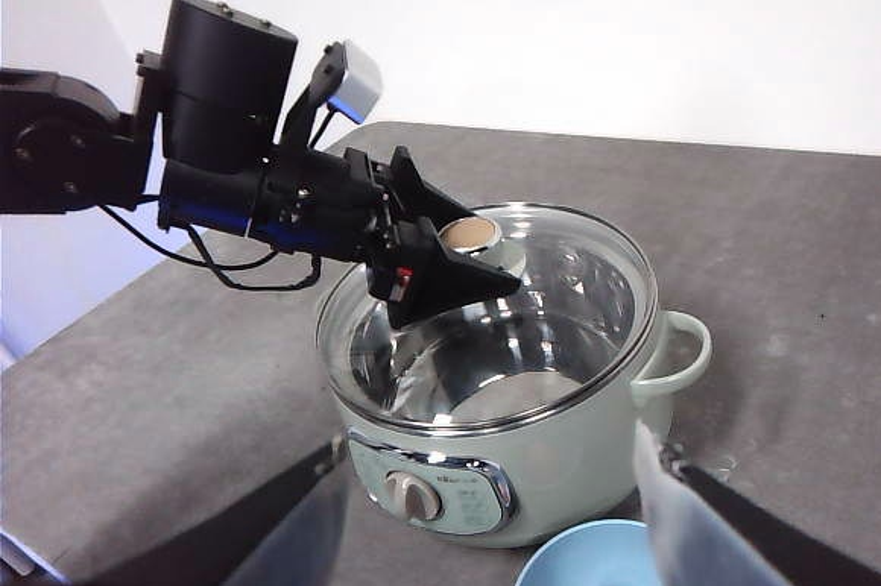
Prompt: left or right for the blue plate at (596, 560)
Response: Right.

Prompt: Is the gripper going to be short of the blue plate even after moving 500 mm in the direction it points?
Response: No.

Prompt: How far up or down in the gripper frame must the TCP shift to be aligned with the blue plate? I need it in millimeters.
Response: 214 mm down.

